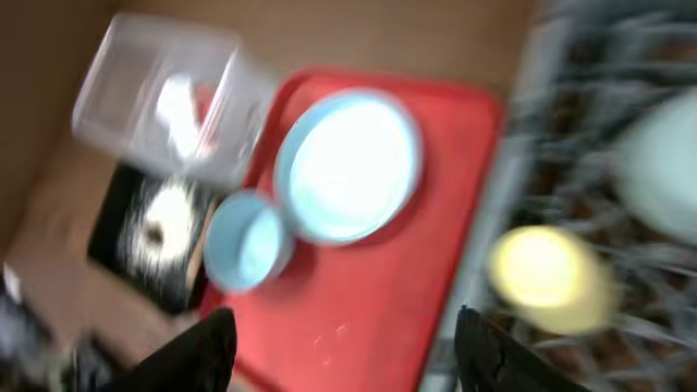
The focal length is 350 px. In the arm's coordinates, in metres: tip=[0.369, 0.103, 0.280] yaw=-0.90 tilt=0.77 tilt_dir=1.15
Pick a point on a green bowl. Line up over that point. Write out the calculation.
Green bowl: pixel (659, 163)
Where the gripper would land: (464, 292)
Offset right in the picture ≈ 0.141 m
Offset up in the picture ≈ 0.088 m
Picture right, in the arm's axes = (cos(yaw), sin(yaw)) = (cos(-0.90), sin(-0.90)) = (0.622, -0.783)
Picture up, in the arm's axes = (-sin(yaw), cos(yaw)) = (0.783, 0.622)
Move = offset right × picture right + offset up × picture up = 0.141 × (0.622, -0.783) + 0.088 × (0.783, 0.622) = (0.157, -0.056) m
Target = tip + move = (0.369, 0.103) + (0.157, -0.056) = (0.526, 0.047) m
Length of the move = √(0.157² + (-0.056)²) = 0.167 m
Lined up before moving (within 0.02 m)? 0.167 ≥ 0.02, so no
